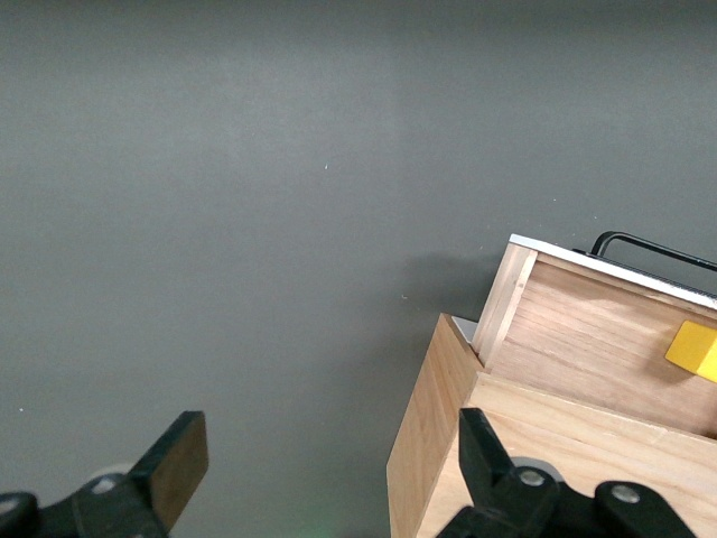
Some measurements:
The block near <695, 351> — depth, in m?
The depth is 0.444 meters.
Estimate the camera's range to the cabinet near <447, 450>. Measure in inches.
I'd say 16.8 inches.
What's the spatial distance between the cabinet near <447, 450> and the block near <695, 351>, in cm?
Best guess: 27.6 centimeters.
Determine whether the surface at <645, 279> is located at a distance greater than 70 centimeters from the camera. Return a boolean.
False
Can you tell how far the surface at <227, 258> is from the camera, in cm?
It's roughly 59.7 centimeters from the lens.
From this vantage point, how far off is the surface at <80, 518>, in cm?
Looks like 9.5 centimeters.
